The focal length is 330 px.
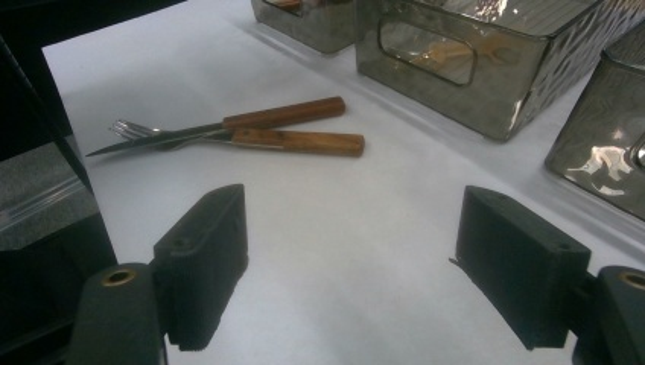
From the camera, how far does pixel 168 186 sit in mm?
239

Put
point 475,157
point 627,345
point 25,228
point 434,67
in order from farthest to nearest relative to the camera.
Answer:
1. point 25,228
2. point 434,67
3. point 475,157
4. point 627,345

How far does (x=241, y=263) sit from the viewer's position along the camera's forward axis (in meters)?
0.093

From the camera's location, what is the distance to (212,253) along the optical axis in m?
0.073

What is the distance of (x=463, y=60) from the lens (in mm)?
292

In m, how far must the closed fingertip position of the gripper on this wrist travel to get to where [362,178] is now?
0.113

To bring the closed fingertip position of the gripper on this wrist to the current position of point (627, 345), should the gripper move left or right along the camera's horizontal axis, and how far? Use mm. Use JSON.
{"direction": "right", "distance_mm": 37}

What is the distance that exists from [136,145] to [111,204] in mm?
53

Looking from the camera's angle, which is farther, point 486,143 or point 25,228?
point 25,228

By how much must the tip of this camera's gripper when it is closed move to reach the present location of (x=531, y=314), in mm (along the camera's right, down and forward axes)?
(37, 22, -41)

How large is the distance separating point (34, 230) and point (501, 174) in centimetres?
134.9

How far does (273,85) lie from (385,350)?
0.242m

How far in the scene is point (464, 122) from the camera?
0.239 m

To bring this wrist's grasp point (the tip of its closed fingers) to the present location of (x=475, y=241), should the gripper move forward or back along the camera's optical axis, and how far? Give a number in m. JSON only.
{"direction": "back", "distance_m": 0.021}

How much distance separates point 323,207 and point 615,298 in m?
0.163

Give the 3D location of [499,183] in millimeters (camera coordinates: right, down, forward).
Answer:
(112, 0, 208)

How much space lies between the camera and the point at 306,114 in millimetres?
263

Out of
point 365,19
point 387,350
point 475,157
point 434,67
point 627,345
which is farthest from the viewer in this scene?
point 434,67

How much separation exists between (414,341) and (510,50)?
164 millimetres

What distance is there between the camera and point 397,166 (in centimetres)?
22.7

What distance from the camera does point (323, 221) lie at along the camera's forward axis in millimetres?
204

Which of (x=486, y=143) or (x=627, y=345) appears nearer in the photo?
(x=627, y=345)

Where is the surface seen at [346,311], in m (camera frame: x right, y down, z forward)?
(0.012, 0.065, 0.167)

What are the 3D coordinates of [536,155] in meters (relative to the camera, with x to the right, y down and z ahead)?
(0.143, -0.018, 0.219)

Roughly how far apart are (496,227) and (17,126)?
4.898 feet

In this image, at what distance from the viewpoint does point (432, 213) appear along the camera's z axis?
0.654ft

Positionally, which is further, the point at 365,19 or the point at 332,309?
the point at 365,19
